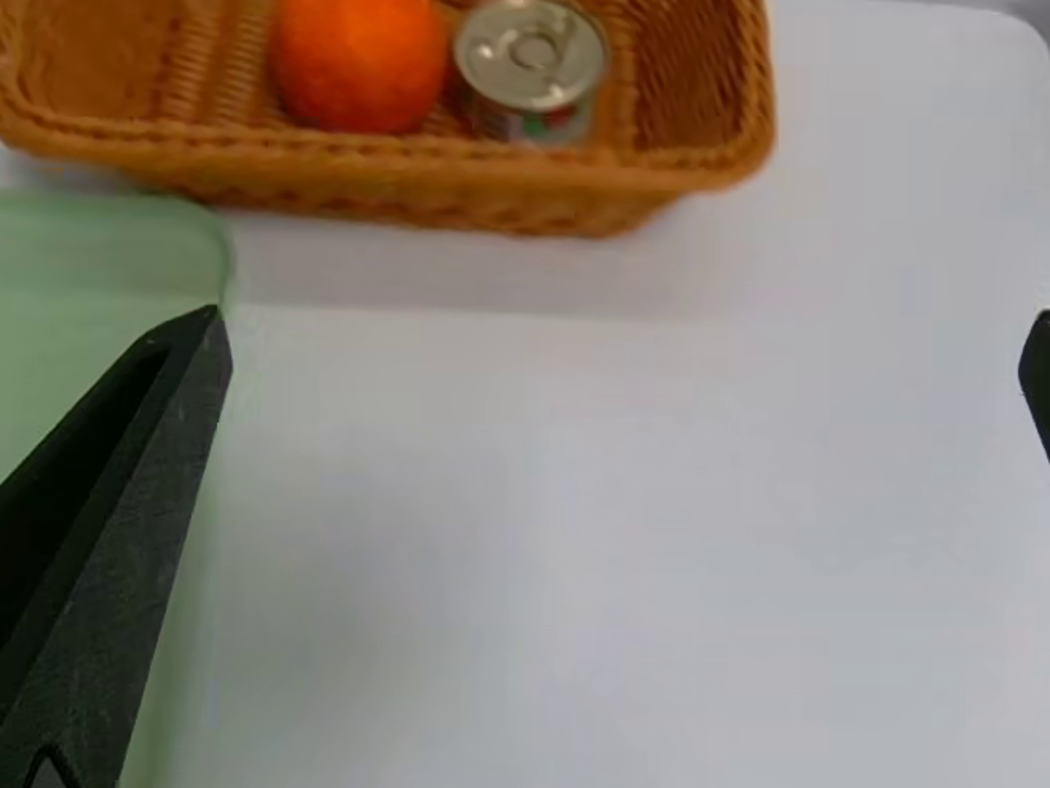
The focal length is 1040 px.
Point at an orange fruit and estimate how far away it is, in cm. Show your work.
Pixel: (356, 47)
Endpoints: (272, 39), (446, 39)
Size in the image = 446 − 272 = 174 px
Actual size ≈ 7.1 cm
Depth = focal length × actual size ÷ size in the image = 1040 × 7.1 ÷ 174 = 42.4 cm
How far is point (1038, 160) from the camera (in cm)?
54.5
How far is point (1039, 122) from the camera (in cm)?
56.0
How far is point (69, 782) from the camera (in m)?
0.085
